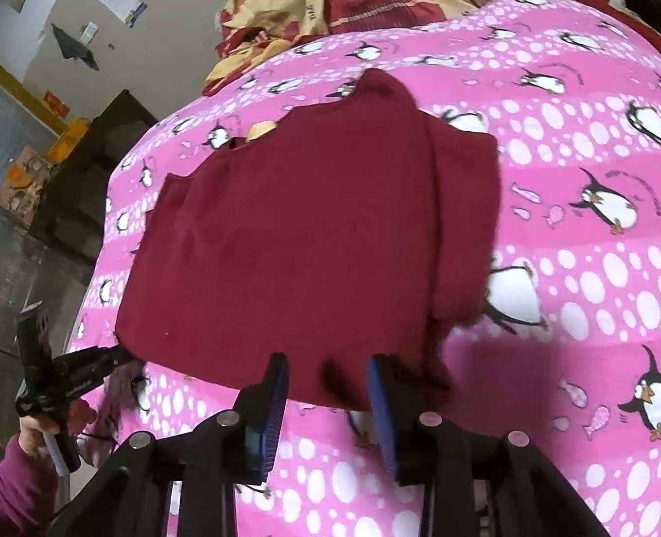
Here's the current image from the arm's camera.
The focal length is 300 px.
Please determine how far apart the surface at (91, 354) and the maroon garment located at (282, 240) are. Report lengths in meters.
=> Approximately 0.27 metres.
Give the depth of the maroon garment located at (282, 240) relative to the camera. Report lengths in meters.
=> Approximately 0.24 metres.
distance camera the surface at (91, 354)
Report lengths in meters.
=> Approximately 0.25 metres.
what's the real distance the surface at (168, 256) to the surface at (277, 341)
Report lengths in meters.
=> Approximately 0.20 metres.
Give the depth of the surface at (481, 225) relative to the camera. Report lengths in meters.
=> Approximately 0.17 metres.
